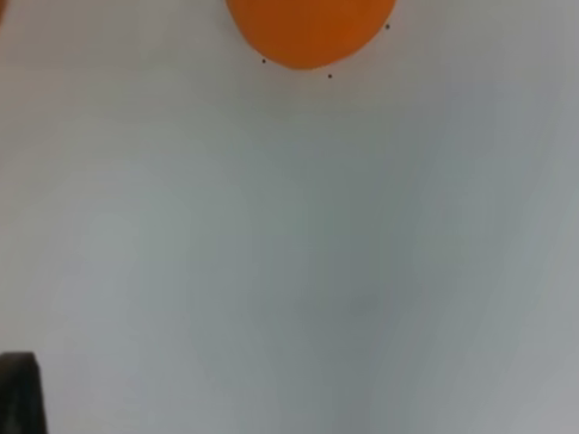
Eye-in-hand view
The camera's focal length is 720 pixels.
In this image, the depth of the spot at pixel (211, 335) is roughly thirty-eight centimetres.
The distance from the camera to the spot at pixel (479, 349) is thirty-six centimetres.
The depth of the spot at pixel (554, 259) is thirty-six centimetres.
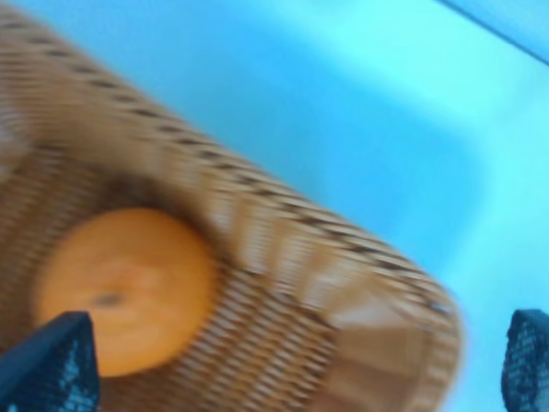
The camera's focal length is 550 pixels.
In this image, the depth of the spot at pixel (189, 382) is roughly thirty-three centimetres.
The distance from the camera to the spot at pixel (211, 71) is thirty-five centimetres.
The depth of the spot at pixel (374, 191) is thirty-four centimetres.
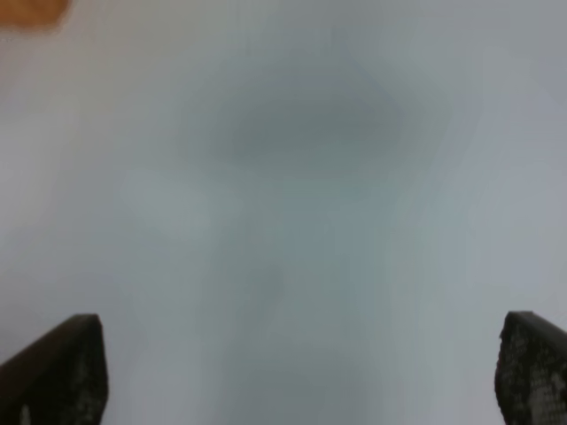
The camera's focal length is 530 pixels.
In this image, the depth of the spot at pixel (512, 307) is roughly thirty-three centimetres.
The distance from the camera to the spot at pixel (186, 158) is thirty-eight centimetres.
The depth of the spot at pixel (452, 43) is thirty-nine centimetres.
